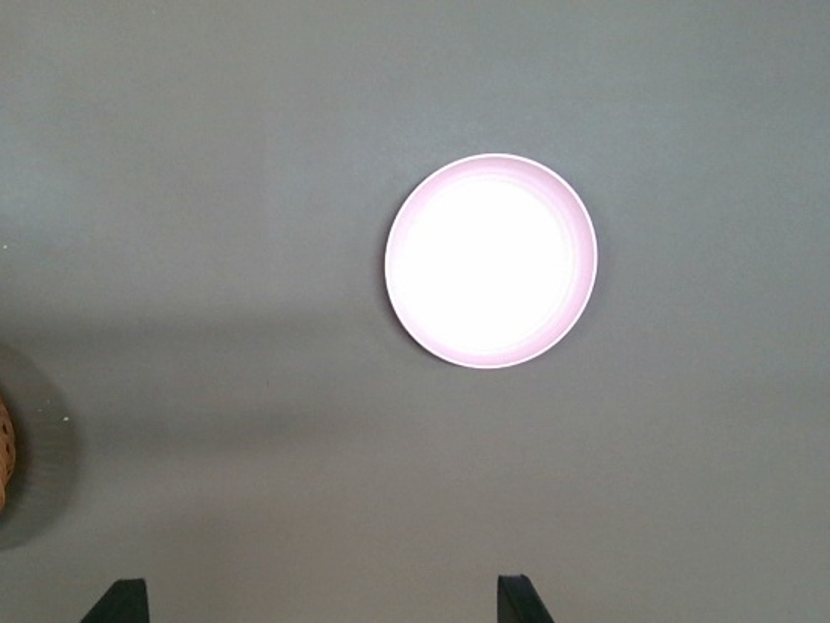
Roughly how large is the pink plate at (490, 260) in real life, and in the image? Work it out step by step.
Physical size: about 19.9 cm
Opposite edges: (413, 338), (567, 184)
Size in the image = sqrt((567 - 413)^2 + (338 - 184)^2) = 218 px
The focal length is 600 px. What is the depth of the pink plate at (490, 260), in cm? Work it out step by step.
Distance from the camera = focal length * physical size / size in the image = 600 * 19.9 / 218 = 54.8 cm
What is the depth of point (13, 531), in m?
0.64
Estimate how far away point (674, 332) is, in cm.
58.7
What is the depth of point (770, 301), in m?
0.58
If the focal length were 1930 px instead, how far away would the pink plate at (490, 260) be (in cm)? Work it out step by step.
Distance from the camera = focal length * physical size / size in the image = 1930 * 19.9 / 218 = 176.2 cm
